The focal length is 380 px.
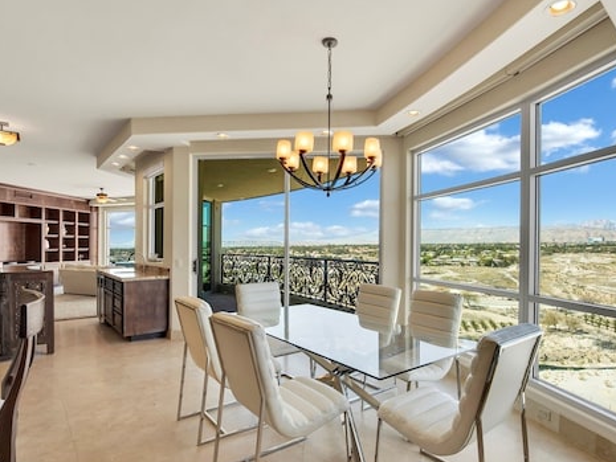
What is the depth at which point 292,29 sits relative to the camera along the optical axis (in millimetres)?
2624

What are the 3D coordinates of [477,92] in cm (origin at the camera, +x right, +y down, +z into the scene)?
(151, -123, 340)

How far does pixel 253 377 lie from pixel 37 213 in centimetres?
1110

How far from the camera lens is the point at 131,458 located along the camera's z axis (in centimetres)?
220

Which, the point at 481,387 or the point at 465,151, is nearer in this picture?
the point at 481,387

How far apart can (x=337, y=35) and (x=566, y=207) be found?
2071mm

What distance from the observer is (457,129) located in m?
3.81

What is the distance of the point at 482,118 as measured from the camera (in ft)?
11.5

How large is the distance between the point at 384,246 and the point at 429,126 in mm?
1460

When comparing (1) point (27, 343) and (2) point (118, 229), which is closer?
(1) point (27, 343)

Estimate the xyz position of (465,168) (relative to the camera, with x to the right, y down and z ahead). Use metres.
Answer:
(1.60, -0.62, 3.86)

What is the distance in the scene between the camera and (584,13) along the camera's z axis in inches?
91.1

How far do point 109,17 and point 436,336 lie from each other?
3.04 metres

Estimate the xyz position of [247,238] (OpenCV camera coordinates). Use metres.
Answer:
(-0.86, 0.12, 5.36)

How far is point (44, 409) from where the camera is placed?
283 centimetres

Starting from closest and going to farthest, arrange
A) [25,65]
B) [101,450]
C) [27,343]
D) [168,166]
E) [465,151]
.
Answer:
1. [27,343]
2. [101,450]
3. [25,65]
4. [465,151]
5. [168,166]

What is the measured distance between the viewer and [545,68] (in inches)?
110

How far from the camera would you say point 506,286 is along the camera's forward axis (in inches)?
129

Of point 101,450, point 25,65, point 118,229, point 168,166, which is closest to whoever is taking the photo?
point 101,450

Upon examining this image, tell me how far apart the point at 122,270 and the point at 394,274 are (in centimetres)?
391

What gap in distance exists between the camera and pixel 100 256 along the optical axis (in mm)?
11871

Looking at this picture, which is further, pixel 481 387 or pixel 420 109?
pixel 420 109

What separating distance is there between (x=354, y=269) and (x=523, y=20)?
3.46m
